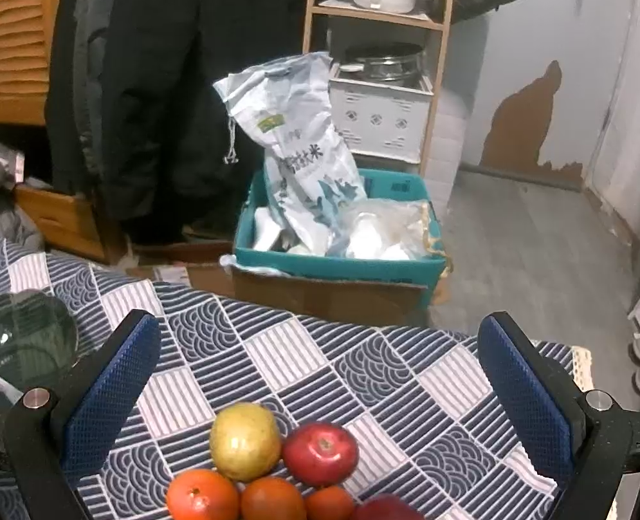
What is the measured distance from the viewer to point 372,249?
2.208ft

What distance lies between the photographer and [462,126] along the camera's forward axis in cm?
111.1

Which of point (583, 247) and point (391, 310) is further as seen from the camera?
point (583, 247)

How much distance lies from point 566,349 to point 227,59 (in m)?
0.71

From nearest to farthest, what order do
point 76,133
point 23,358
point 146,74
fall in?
point 23,358, point 146,74, point 76,133

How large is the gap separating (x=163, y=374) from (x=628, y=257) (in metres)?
1.66

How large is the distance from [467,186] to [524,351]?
1.65 meters

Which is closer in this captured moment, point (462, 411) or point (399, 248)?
point (462, 411)

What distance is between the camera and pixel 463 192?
155.6cm

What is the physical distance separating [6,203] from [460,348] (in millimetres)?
1197

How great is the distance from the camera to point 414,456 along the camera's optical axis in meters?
0.39

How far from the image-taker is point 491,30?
1277 millimetres

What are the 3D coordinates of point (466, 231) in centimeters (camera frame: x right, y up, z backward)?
(52.5, 9.3, -135.5)

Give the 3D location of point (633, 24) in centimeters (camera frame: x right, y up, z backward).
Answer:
(136.6, 94.5, -106.9)

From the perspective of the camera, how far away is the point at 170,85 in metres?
0.60

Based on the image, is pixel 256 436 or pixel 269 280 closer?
pixel 256 436

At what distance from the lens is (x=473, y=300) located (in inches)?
43.43

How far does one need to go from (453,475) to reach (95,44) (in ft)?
2.76

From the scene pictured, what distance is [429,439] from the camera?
40.2 centimetres

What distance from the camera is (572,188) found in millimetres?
1642

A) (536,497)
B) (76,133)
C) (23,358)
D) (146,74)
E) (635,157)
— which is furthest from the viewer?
(635,157)

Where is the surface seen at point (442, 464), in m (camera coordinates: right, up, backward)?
(0.130, -0.227, -0.378)

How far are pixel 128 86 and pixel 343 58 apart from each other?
0.54 meters
